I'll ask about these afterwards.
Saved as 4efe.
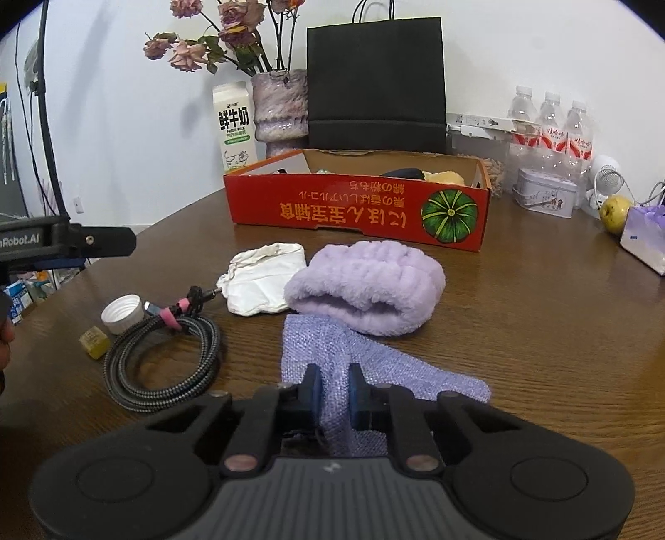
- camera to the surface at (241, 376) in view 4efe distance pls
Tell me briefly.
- Around 180 mm.
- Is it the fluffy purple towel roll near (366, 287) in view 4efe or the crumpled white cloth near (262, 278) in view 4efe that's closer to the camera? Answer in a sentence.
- The fluffy purple towel roll is closest.
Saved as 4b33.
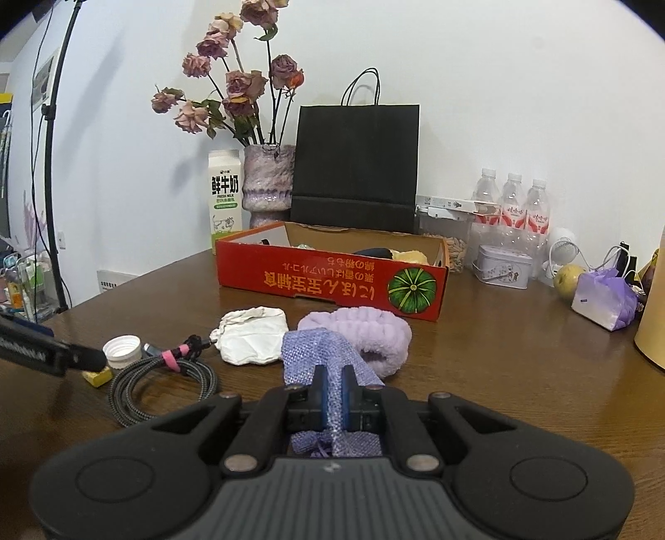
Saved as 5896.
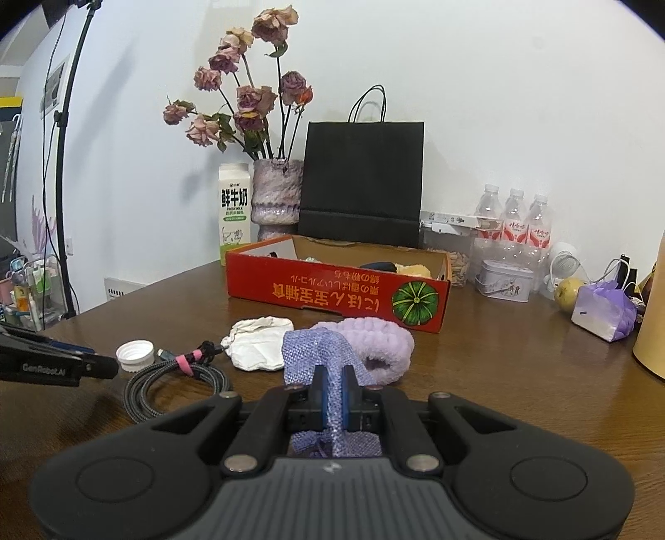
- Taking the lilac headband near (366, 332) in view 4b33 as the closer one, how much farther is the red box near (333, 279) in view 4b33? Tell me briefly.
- About 157 mm further away.
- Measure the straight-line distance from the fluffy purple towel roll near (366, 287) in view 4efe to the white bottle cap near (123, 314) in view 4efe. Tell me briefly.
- About 201 mm.
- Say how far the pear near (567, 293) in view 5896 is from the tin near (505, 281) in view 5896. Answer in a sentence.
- I get 132 mm.
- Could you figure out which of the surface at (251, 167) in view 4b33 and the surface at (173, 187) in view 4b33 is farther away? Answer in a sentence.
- The surface at (173, 187) in view 4b33 is further.
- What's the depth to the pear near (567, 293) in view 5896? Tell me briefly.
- About 455 mm from the camera.
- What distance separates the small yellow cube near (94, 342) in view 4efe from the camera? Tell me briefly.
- Looks like 192 mm.
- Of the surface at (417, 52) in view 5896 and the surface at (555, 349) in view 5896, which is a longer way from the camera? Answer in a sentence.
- I'd go with the surface at (417, 52) in view 5896.
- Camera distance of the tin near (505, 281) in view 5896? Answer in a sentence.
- The camera is 527 mm from the tin near (505, 281) in view 5896.
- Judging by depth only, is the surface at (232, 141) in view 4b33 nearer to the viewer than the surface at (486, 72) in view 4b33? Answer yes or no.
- No
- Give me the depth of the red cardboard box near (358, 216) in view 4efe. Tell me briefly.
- 329 mm from the camera.
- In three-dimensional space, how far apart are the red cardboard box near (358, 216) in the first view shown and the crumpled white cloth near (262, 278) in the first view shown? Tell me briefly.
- Roughly 136 mm in a straight line.
